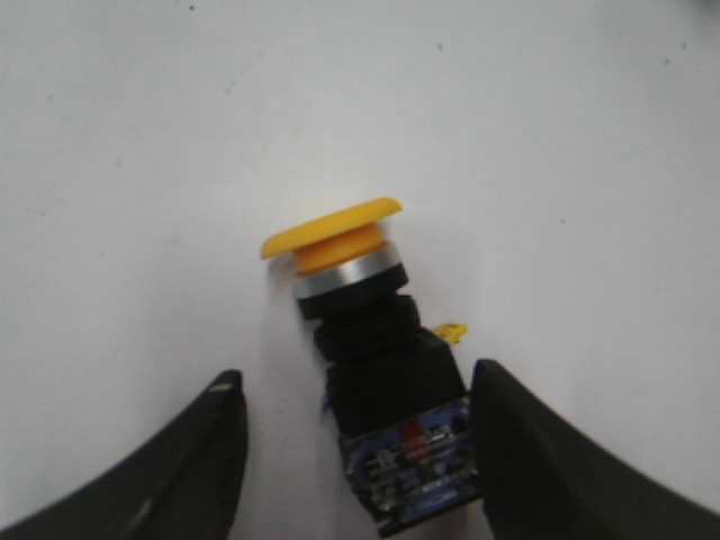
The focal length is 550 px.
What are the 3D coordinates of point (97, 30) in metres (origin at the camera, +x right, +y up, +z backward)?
(-0.073, 0.063, -0.157)

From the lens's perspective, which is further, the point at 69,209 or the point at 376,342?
the point at 69,209

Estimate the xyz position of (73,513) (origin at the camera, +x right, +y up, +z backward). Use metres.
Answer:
(-0.034, -0.031, -0.067)

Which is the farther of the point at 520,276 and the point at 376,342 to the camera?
the point at 520,276

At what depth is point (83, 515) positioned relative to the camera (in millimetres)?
66

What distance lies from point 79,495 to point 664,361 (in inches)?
6.41

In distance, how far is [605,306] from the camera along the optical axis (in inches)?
6.66

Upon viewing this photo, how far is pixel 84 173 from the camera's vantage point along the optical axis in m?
0.155

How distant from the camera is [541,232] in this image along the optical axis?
16.8 centimetres

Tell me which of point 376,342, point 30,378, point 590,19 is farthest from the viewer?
point 590,19

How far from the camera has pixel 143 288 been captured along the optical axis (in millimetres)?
156

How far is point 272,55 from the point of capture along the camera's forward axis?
0.531ft

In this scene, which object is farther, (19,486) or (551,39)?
(551,39)

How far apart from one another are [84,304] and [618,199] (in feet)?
0.521

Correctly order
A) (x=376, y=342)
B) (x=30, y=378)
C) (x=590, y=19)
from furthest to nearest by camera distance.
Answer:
1. (x=590, y=19)
2. (x=30, y=378)
3. (x=376, y=342)

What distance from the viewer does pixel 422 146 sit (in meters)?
0.166

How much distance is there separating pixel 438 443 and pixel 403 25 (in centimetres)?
11.9

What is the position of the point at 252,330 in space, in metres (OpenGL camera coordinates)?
(-0.030, -0.021, -0.159)

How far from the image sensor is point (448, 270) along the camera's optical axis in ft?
0.541

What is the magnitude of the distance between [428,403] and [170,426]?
6.4 centimetres

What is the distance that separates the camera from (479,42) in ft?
0.553

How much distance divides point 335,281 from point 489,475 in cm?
5.2

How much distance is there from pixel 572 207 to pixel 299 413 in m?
0.102
